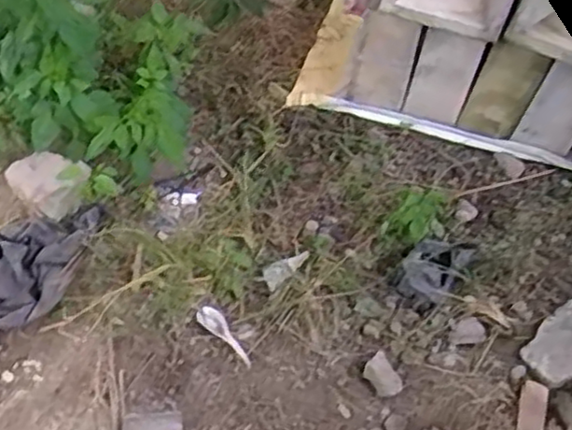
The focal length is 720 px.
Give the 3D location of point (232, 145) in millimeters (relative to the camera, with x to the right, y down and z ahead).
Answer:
(-93, -121, 1260)

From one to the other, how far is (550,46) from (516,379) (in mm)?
577

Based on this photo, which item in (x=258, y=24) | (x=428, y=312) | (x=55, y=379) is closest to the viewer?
(x=55, y=379)

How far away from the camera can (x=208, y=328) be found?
1033 millimetres

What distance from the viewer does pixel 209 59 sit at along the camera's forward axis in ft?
4.28

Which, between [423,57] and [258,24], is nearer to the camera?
[423,57]

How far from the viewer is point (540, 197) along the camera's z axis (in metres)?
1.25

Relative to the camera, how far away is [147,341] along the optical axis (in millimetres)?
1007

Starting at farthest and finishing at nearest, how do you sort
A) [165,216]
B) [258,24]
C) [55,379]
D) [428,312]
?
[258,24] > [165,216] > [428,312] > [55,379]

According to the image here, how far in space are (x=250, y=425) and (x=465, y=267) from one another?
15.19 inches

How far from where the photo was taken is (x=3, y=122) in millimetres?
1132

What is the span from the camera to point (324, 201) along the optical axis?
1.20 meters

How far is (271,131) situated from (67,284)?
0.44 m

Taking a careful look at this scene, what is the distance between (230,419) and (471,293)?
1.298ft

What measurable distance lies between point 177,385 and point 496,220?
57.3 centimetres

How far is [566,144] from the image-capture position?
1.28 metres

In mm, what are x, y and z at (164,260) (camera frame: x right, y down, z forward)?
(-177, 66, 1053)

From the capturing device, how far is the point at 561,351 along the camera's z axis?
3.338 ft

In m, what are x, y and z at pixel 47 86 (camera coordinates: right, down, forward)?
(-0.363, -0.195, 1.097)

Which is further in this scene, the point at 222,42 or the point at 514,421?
the point at 222,42

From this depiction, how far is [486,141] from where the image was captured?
1311mm

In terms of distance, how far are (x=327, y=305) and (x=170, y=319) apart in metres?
0.23

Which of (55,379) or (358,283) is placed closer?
(55,379)
